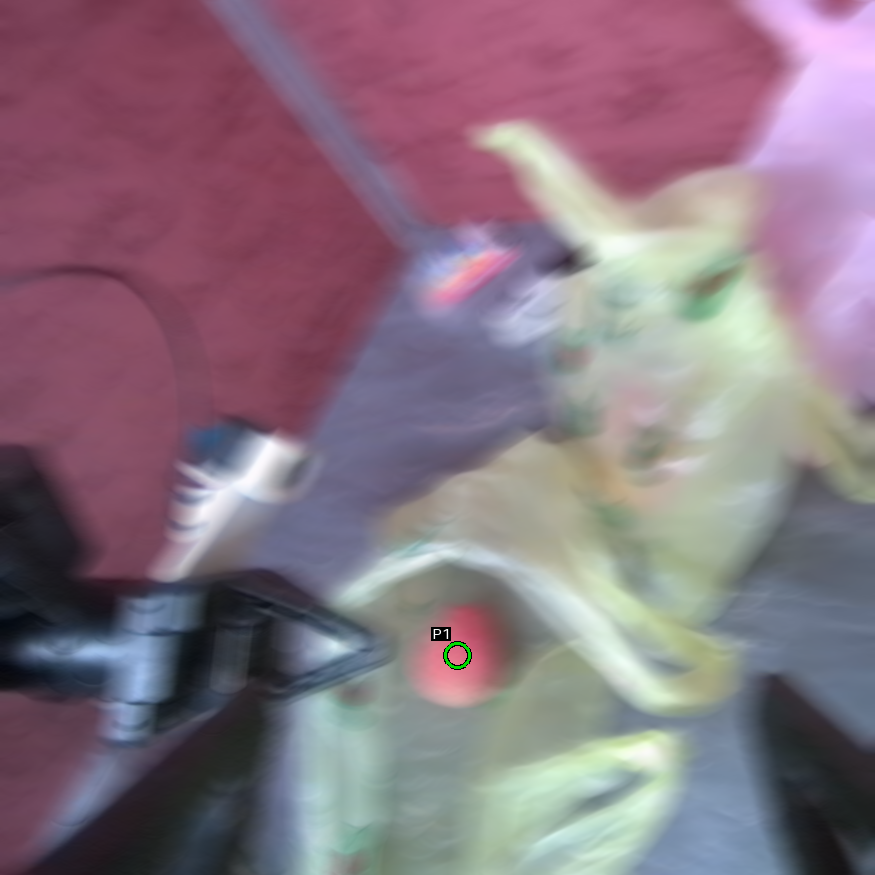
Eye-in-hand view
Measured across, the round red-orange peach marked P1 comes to 6.3 cm.
